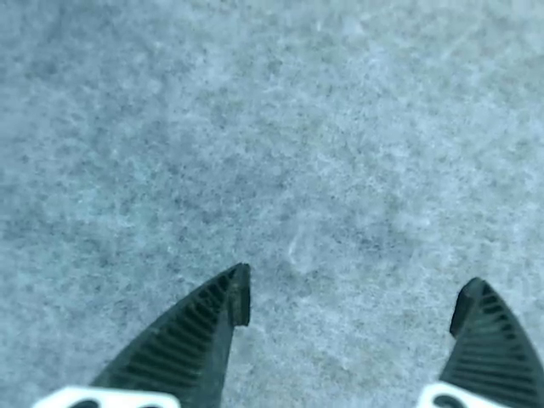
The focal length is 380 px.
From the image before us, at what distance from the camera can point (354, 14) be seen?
0.138m

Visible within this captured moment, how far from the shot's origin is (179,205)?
0.131 meters

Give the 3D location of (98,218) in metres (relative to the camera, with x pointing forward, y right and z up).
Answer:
(0.130, -0.062, -0.004)

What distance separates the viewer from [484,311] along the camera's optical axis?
0.307 feet

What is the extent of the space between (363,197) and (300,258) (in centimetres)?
3.1

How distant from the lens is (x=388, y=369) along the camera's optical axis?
0.135m

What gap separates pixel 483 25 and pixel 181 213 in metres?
0.128

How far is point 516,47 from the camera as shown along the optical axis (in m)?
0.141

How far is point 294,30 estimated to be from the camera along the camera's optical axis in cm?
13.6

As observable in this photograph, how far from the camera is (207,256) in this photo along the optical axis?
0.432 ft

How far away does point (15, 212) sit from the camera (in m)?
0.129

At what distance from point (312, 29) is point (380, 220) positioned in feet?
0.235

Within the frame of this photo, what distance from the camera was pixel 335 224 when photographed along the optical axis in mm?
133

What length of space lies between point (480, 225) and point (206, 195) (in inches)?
3.80

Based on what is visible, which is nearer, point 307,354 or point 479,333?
point 479,333

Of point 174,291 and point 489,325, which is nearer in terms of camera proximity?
point 489,325

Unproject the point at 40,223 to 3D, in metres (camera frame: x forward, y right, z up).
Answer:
(0.130, -0.081, -0.006)

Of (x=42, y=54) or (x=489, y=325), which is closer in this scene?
(x=489, y=325)

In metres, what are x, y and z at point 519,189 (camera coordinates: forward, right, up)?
(0.137, 0.085, 0.005)

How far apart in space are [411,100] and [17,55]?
13.7 centimetres
